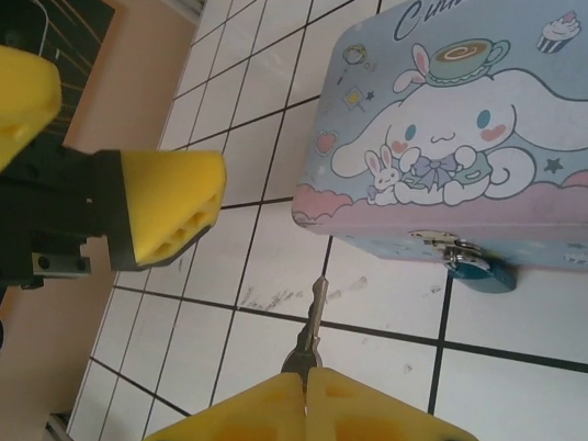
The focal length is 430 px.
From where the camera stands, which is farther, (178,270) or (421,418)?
(178,270)

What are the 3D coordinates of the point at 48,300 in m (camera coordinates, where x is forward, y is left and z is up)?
(0.612, 0.350, -0.114)

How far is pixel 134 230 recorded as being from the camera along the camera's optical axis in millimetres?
206

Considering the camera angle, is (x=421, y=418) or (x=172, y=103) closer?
(x=421, y=418)

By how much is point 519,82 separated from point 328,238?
0.182 meters

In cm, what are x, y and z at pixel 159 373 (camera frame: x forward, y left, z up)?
(43.7, 13.8, -15.7)

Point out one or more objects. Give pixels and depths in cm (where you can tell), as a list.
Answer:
- tin [472, 133]: 17.8 cm
- key [314, 317]
- padlock [483, 271]: 20.2 cm

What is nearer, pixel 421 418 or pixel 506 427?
pixel 421 418

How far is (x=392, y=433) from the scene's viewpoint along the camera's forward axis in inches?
2.68

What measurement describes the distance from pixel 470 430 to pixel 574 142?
14.3 cm

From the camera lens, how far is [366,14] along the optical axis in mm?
389

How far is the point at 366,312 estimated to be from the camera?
0.276 meters

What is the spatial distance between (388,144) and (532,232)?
8.0 cm

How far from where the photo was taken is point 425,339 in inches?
9.49

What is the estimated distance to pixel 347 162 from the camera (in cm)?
22.7

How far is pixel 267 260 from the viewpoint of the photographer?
0.372 m

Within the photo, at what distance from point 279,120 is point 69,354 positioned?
0.471 meters

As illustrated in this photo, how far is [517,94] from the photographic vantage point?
0.552 feet
